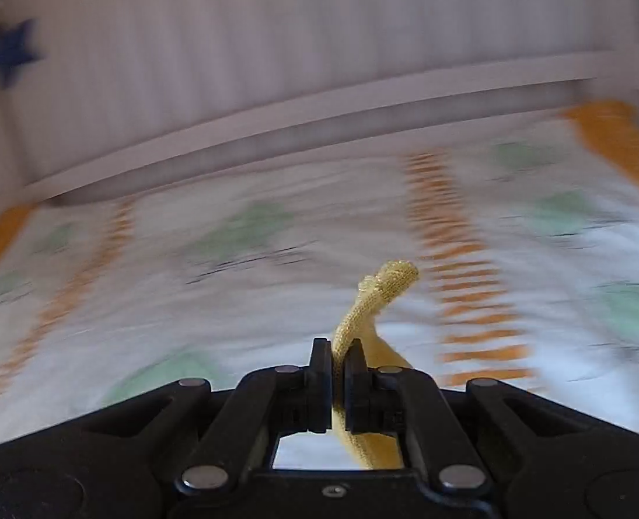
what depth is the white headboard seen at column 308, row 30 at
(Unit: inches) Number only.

37.9

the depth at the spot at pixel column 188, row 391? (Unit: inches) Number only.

3.4

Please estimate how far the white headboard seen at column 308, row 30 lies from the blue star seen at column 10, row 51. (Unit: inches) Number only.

38.4

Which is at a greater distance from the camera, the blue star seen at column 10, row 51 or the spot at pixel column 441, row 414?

blue star seen at column 10, row 51

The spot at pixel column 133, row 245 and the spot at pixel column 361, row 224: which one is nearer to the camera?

spot at pixel column 361, row 224

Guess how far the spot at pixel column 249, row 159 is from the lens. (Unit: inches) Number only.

45.0

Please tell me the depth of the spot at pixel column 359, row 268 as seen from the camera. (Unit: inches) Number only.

26.6

